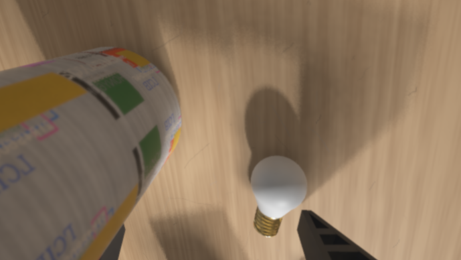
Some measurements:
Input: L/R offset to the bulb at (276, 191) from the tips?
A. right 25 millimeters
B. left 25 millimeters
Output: A. right 25 millimeters
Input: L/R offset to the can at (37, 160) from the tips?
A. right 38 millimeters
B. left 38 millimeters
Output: B. left 38 millimeters
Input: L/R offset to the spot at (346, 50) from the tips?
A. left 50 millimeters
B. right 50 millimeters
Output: B. right 50 millimeters
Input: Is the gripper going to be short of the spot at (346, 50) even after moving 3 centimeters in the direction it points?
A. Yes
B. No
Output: B. No
